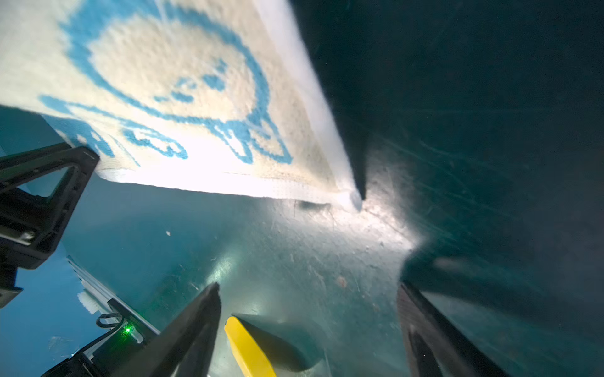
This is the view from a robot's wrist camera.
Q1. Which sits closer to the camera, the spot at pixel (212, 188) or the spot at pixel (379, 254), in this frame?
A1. the spot at pixel (379, 254)

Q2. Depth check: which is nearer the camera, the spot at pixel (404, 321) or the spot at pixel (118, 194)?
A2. the spot at pixel (404, 321)

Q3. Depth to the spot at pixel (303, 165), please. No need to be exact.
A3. 9cm

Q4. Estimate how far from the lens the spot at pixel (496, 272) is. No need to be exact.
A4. 8cm

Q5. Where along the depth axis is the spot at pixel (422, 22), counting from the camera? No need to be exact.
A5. 6cm

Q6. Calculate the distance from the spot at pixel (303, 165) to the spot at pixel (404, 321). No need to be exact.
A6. 8cm

